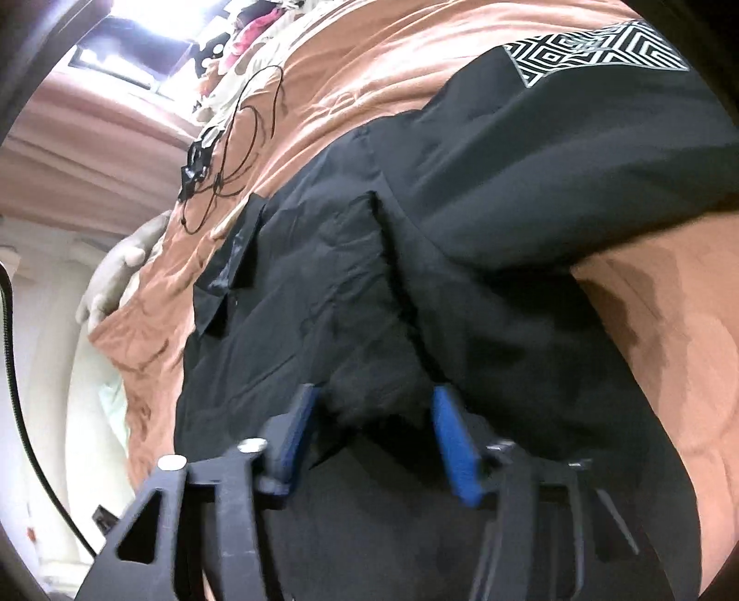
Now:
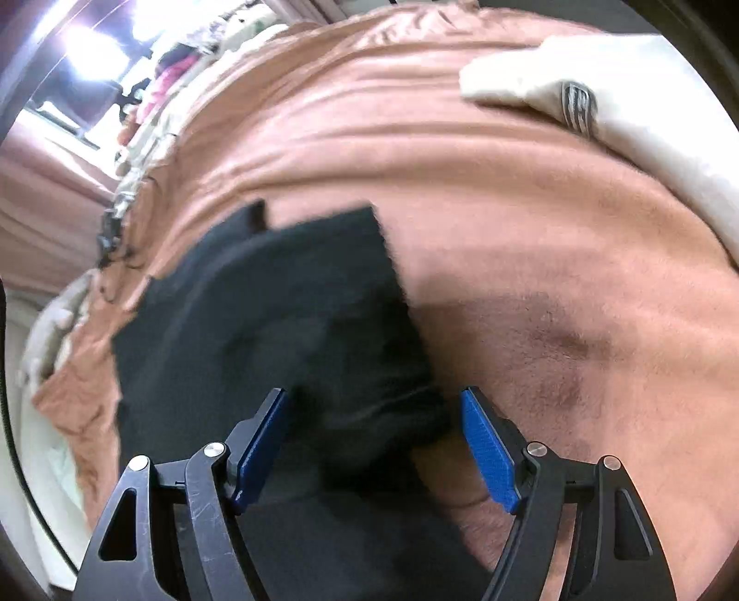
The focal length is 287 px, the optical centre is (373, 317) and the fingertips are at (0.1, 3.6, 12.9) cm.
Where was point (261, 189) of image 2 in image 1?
[413, 99]
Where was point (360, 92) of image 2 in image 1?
[512, 28]
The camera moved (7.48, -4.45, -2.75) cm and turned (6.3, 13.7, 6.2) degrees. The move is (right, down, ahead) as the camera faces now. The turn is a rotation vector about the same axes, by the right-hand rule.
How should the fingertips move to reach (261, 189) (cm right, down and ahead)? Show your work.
Same point in image 1: (413, 99)
Lens distortion: too large to triangulate
Depth by eye ≈ 23.3 cm
Right of the camera ≈ -10.4 cm
Down from the camera ≈ -11.8 cm
From the fingertips = (right, down, depth) − fingertips = (-10.4, -11.8, 23.3) − (0.1, 3.6, 12.9) = (-10.5, -15.4, 10.4) cm
Between the fingers? no
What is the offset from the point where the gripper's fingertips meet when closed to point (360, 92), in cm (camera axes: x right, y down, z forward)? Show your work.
Same point in image 1: (512, 28)
Lens distortion: too large to triangulate
Depth by eye ≈ 21.3 cm
Right of the camera ≈ -1.3 cm
Down from the camera ≈ -21.5 cm
From the fingertips = (right, down, depth) − fingertips = (-1.3, -21.5, 21.3) − (0.1, 3.6, 12.9) = (-1.4, -25.1, 8.4) cm
Between the fingers? no
